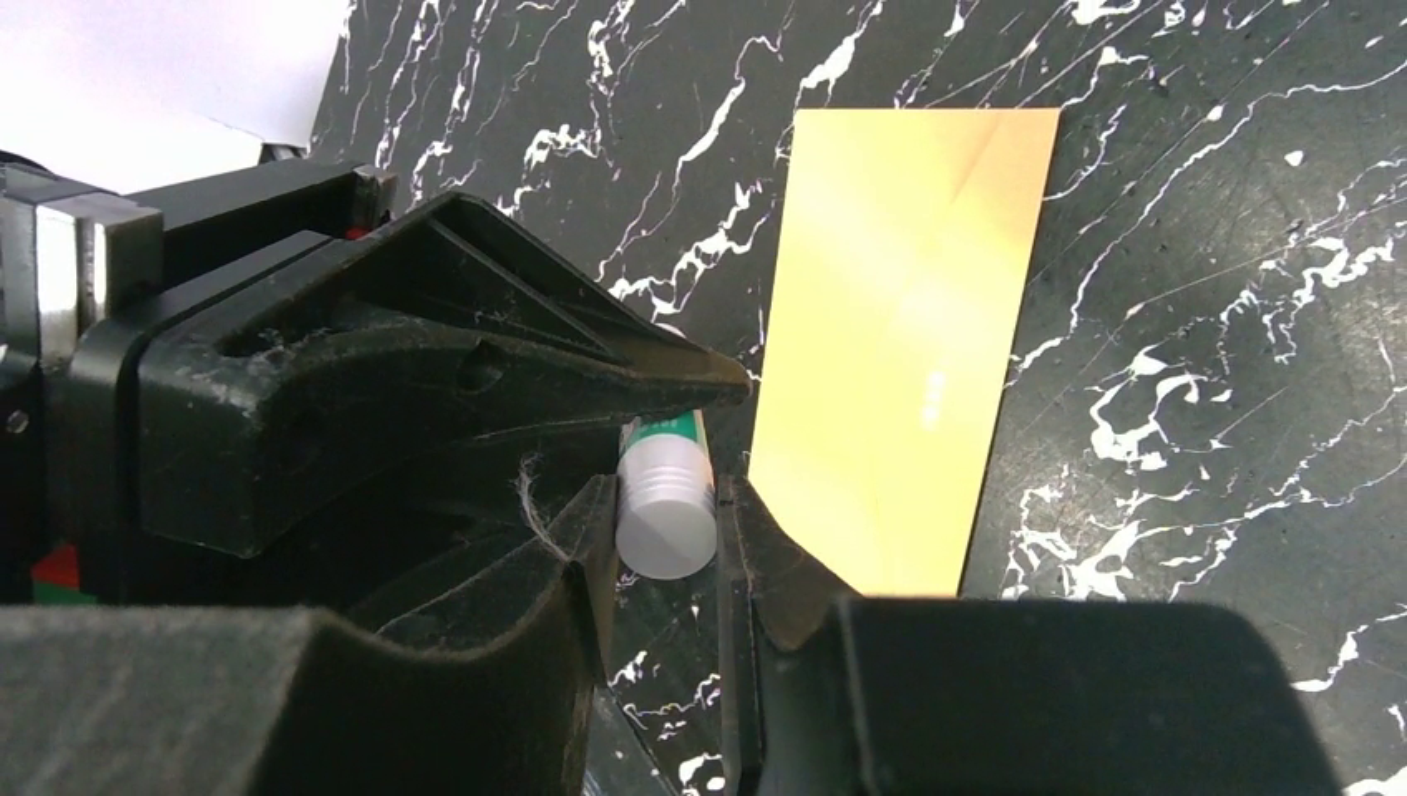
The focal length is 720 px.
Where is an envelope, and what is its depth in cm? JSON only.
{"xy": [916, 183], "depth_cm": 28.9}
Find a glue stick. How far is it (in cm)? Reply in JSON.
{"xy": [666, 526], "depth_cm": 13.6}
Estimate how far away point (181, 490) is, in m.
0.075
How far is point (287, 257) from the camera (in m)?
0.097
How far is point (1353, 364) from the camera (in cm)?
21.6
